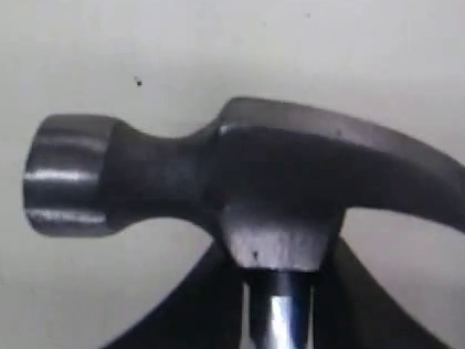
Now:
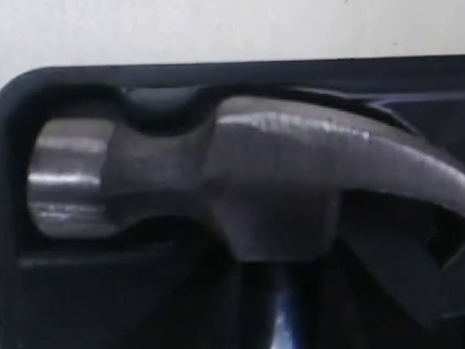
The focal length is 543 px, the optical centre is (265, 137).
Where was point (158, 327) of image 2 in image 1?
on the gripper
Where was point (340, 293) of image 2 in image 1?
on the gripper
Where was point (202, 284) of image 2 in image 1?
on the gripper
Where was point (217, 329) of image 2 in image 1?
on the gripper
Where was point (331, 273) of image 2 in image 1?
on the gripper
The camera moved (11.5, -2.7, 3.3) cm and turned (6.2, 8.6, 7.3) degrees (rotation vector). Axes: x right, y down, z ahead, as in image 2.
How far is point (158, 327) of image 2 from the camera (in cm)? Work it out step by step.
Match in image 1: it moves with the camera, so can't triangulate
Estimated depth ≈ 7.6 cm
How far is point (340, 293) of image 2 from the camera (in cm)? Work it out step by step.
Match in image 1: it moves with the camera, so can't triangulate
Estimated depth ≈ 9.0 cm
